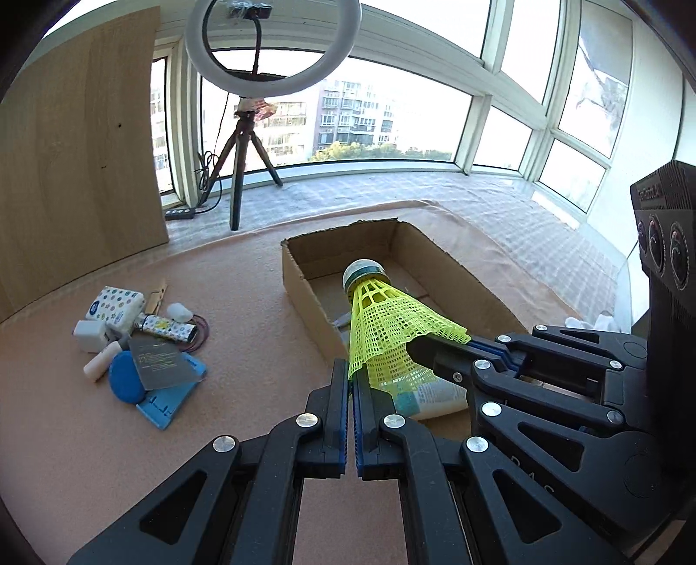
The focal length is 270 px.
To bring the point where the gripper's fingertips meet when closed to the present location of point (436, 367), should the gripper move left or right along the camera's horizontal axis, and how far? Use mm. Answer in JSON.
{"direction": "right", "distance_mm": 40}

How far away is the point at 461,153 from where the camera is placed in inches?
32.42

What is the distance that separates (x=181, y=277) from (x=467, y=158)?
0.965m

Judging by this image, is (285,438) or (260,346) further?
(260,346)

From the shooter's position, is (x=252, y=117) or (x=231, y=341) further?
(x=252, y=117)

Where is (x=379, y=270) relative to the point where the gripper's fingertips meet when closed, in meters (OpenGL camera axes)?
(0.017, 0.049, -0.018)

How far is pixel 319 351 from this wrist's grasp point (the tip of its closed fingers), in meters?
0.131

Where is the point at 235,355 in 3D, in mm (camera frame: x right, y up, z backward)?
(-110, -58, -238)

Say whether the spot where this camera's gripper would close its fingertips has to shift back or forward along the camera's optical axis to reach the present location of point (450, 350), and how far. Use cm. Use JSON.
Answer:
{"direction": "back", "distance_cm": 1.9}

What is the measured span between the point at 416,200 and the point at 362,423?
54.6 cm

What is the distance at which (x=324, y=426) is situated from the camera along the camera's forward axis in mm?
78

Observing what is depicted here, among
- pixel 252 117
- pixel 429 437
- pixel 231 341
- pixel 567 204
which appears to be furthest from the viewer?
pixel 567 204

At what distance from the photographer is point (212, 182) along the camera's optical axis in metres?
0.410

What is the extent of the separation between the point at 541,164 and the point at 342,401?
67.54 inches

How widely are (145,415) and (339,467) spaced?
0.700 ft

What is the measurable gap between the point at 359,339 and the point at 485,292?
200 millimetres

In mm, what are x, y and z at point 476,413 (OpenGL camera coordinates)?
(42, -39, -75)

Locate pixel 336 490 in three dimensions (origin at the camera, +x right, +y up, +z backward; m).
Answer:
(-0.010, -0.149, -0.165)

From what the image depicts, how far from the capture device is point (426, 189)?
63.8cm

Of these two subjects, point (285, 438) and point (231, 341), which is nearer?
point (285, 438)

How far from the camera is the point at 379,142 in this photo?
66.0cm

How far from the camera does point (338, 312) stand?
0.945 feet

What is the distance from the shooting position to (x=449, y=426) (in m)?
0.208

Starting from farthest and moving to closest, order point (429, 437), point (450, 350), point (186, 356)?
point (186, 356) > point (450, 350) > point (429, 437)

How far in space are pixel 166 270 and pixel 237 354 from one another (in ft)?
0.589

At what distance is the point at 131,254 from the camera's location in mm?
316

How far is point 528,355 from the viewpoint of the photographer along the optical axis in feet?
0.343
